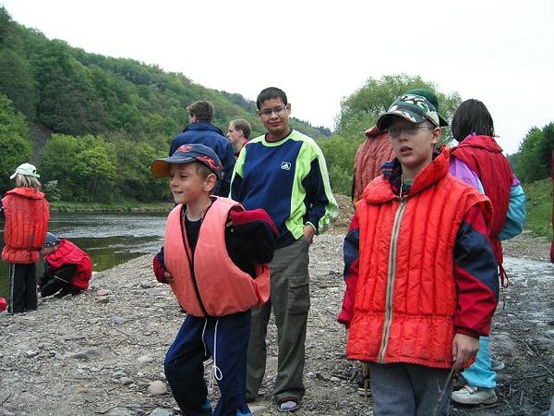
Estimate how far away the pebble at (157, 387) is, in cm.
461.3
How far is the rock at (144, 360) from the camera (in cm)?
545.7
